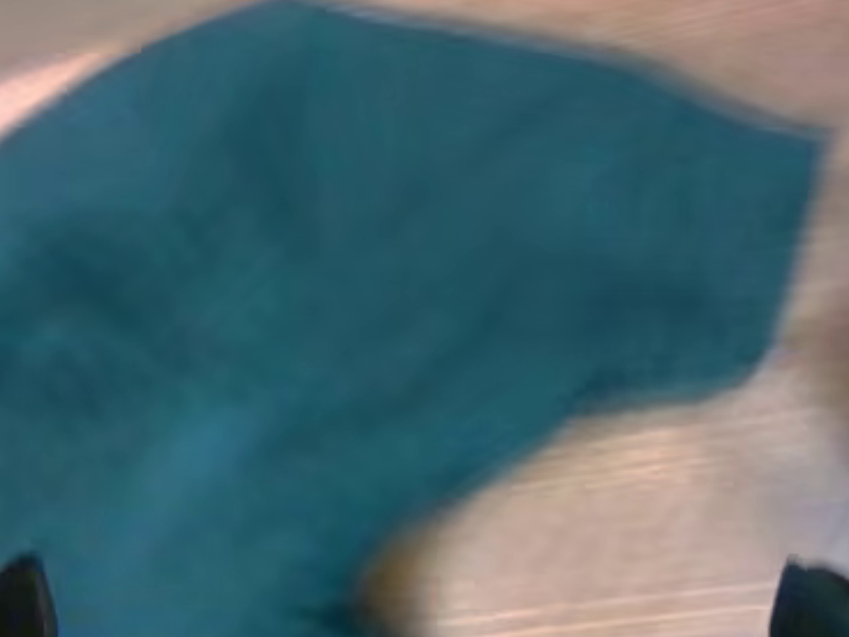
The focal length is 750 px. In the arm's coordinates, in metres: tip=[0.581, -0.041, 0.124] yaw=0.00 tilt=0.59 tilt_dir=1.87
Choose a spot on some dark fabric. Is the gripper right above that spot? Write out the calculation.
Dark fabric: at (357, 242)
Where the gripper would land: (517, 498)
Gap right in the image ~ -0.049 m
Gap up in the image ~ 0.077 m
Image right, in the arm's axes = (cos(yaw), sin(yaw)) = (cos(0.00), sin(0.00)) = (1.000, 0.000)
Image up, in the arm's axes = (-sin(yaw), cos(yaw)) = (0.000, 1.000)
Move = gap right * image right + gap up * image up = -0.049 * (1.000, 0.000) + 0.077 * (0.000, 1.000) = (-0.049, 0.077) m
Target = tip + move = (0.581, -0.041) + (-0.049, 0.077) = (0.532, 0.036) m
Distance to move = sqrt((-0.049)**2 + 0.077**2) = 0.091 m
Lined up (within 0.02 m)? 0.091 >= 0.02, so no
